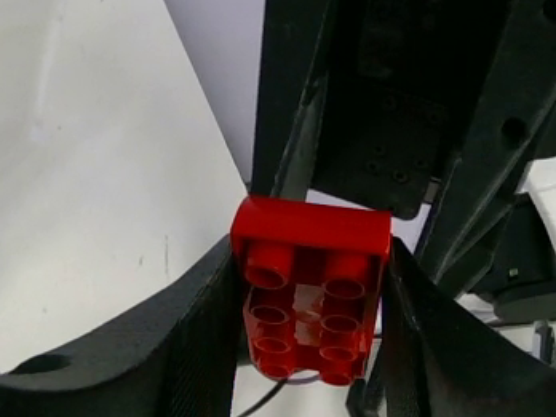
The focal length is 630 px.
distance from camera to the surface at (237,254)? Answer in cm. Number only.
13.0

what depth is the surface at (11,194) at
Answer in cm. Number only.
51.6

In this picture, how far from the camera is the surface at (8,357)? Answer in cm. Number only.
48.8

